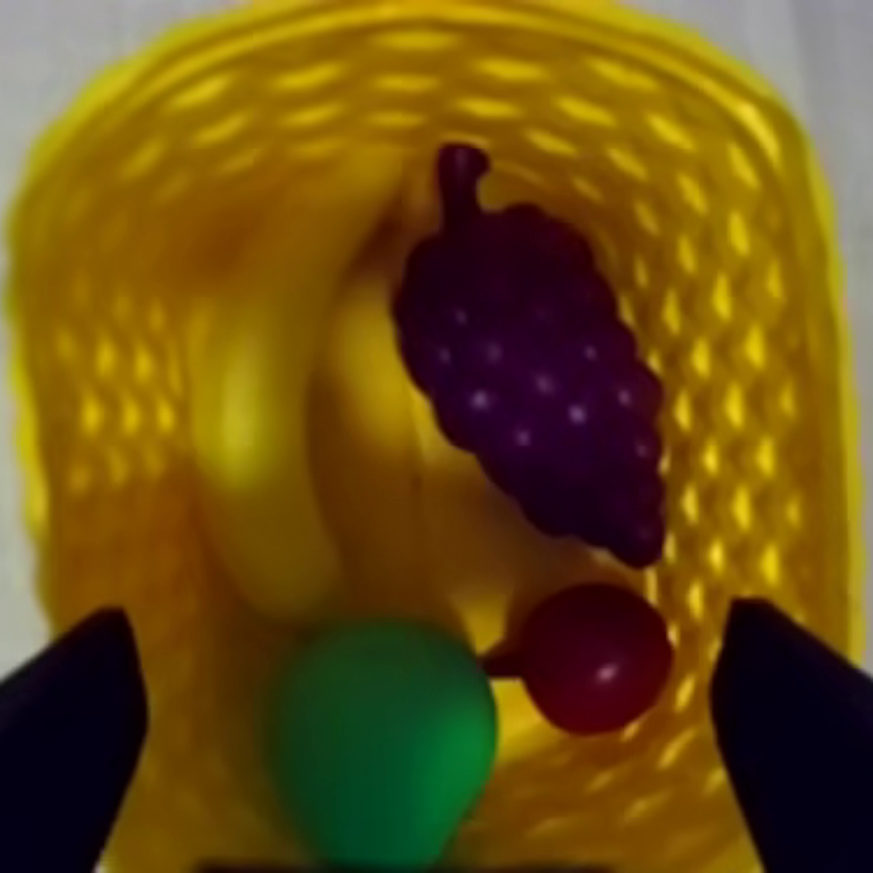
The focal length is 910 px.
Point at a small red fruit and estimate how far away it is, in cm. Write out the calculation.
Pixel: (600, 655)
Opposite edges: (536, 605), (645, 713)
Span in the image = sqrt((645 - 536)^2 + (713 - 605)^2) = 153 px
Actual span ≈ 4.5 cm
Depth = focal length * actual span / span in the image = 910 * 4.5 / 153 = 26.8 cm
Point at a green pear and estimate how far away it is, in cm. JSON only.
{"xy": [379, 739], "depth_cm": 21.3}
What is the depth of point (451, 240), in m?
0.24
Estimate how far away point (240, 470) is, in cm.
22.9
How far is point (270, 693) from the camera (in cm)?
22.6
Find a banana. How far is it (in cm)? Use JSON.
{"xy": [268, 444], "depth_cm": 23.1}
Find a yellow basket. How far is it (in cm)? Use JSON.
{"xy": [100, 305], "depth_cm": 18.3}
